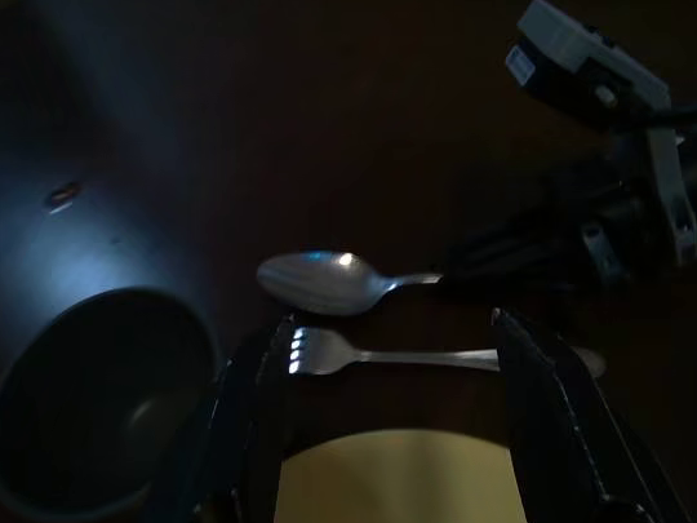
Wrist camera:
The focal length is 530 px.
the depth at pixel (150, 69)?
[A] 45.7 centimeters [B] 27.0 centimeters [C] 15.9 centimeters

[A] 45.7 centimeters

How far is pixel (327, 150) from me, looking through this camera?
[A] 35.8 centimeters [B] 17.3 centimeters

[A] 35.8 centimeters

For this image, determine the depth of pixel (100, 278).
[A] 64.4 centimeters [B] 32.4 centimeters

[B] 32.4 centimeters

